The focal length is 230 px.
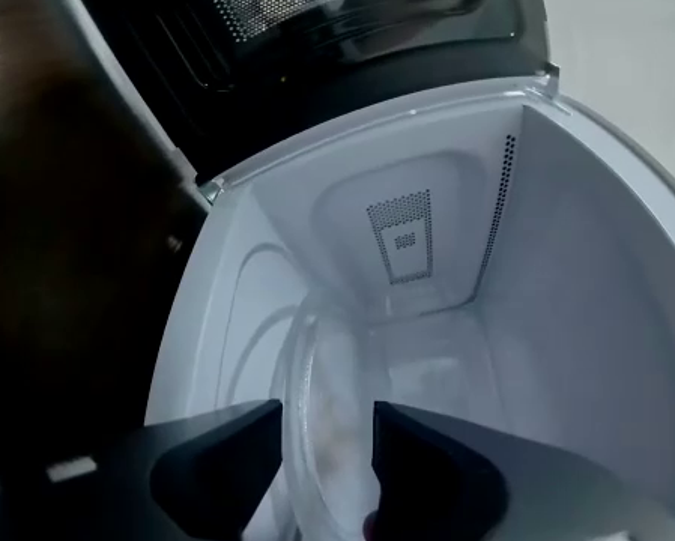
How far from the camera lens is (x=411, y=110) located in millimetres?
112

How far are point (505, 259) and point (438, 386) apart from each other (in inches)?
7.09

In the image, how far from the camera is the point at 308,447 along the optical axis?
13.4cm

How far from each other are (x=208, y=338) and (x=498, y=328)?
0.284 m

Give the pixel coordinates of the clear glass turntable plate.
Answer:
[323, 353]

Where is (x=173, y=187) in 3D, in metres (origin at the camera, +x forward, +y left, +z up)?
(0.133, 0.111, 0.059)

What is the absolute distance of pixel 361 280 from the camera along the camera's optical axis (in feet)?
0.847

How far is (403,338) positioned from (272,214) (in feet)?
0.806

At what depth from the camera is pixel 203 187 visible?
143mm

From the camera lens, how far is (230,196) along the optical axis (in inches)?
5.51

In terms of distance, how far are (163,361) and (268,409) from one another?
54 mm

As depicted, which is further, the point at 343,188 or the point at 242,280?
the point at 343,188

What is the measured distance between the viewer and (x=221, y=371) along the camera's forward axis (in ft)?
0.298

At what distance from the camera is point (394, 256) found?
23.6 cm

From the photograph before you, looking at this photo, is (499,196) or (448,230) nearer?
(499,196)

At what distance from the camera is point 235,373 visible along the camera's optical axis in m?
0.098

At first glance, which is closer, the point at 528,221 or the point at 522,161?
the point at 522,161

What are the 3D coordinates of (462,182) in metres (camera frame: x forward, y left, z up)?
(0.151, -0.090, 0.065)
